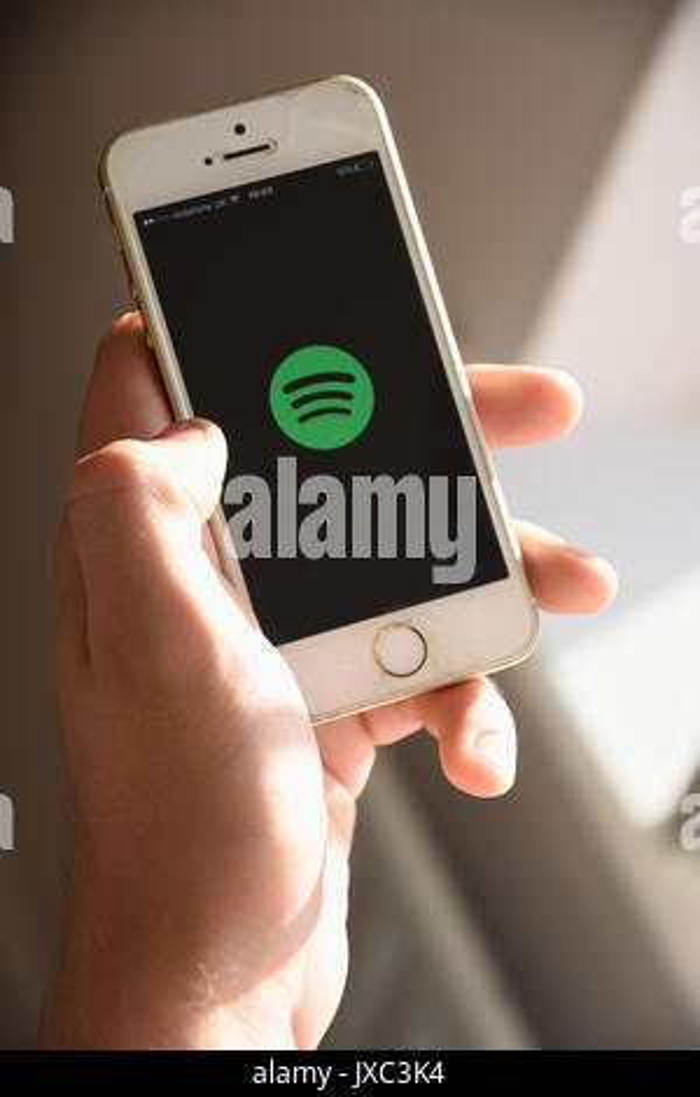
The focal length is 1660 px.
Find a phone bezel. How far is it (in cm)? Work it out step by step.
Position in the image: (311, 143)
Edge pixels: (222, 106), (442, 680)
Apparent span = √((442 - 222)² + (680 - 106)²) = 615 px
True span ≈ 11.4 cm
Distance = focal length × true span / apparent span = 1660 × 11.4 / 615 = 30.8 cm
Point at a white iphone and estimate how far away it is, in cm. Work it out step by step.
Position in the image: (325, 390)
Edge pixels: (222, 106), (428, 685)
Apparent span = √((428 - 222)² + (685 - 106)²) = 615 px
True span ≈ 11.5 cm
Distance = focal length × true span / apparent span = 1660 × 11.5 / 615 = 31.0 cm
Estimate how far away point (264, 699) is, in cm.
27.3
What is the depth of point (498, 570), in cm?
31.1
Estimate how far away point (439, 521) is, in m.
0.310
